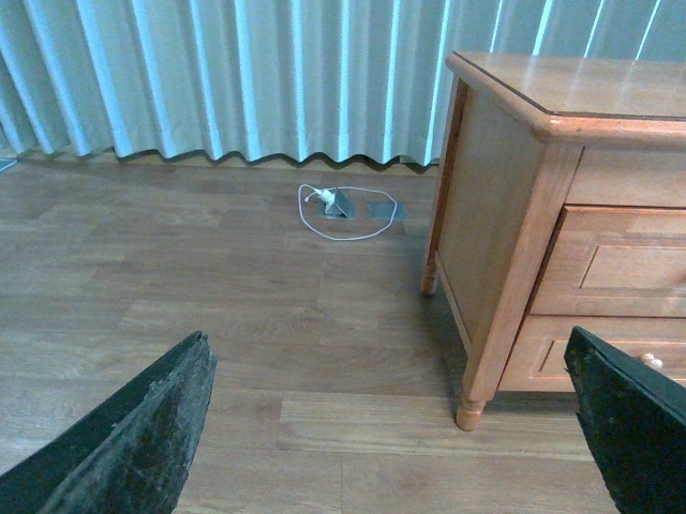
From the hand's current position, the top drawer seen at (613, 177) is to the right.
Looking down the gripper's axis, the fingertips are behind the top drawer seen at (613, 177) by 335 millimetres.
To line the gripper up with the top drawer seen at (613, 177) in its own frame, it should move 264 millimetres to the right and 69 millimetres down.
